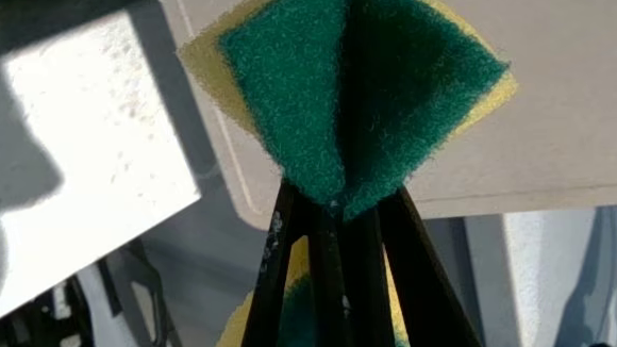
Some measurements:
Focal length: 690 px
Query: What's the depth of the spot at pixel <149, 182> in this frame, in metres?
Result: Looks like 0.352 m.
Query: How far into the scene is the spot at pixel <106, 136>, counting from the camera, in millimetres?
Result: It's about 335 mm away.
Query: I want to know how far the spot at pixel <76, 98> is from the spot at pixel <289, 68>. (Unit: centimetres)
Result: Somewhere around 23.5 cm.
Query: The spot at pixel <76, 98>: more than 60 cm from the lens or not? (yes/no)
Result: no
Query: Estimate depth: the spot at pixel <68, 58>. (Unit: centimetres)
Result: Looks like 31.9 cm.
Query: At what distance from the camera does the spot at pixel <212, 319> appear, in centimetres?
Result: It's about 113.7 cm away.
